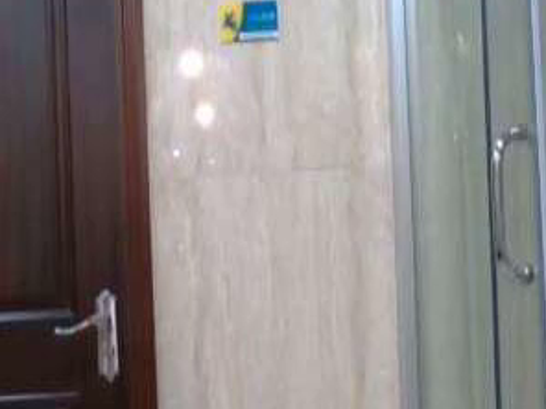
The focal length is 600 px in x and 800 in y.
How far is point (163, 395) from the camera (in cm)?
121.3
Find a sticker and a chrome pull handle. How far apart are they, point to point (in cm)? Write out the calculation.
Sticker: at (246, 21), depth ≈ 123.4 cm
Chrome pull handle: at (521, 269), depth ≈ 81.2 cm
Difference across the image ≈ 54.2 cm
Depth difference = 123.4 − 81.2 = 42.2 cm
Total distance = √(difference across the image² + depth difference²) = √(54.2² + 42.2²) = 68.7 cm
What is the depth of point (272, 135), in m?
1.232
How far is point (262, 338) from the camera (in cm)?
122.4
